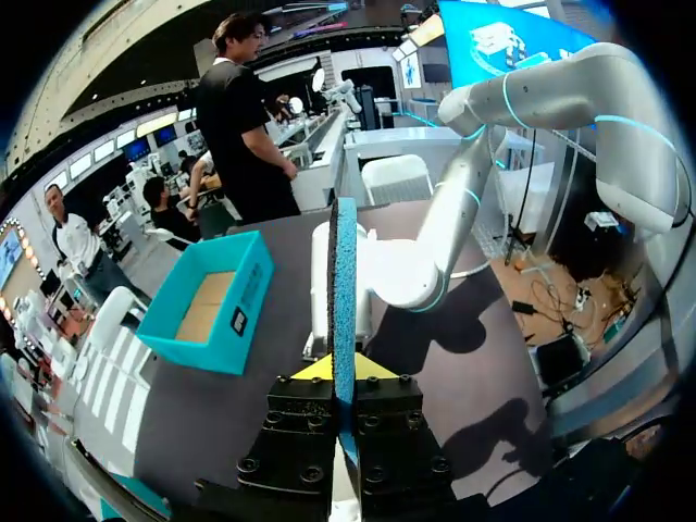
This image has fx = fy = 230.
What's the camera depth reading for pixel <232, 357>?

about 17 inches

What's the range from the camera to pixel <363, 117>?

about 109 inches

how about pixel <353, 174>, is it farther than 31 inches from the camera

yes

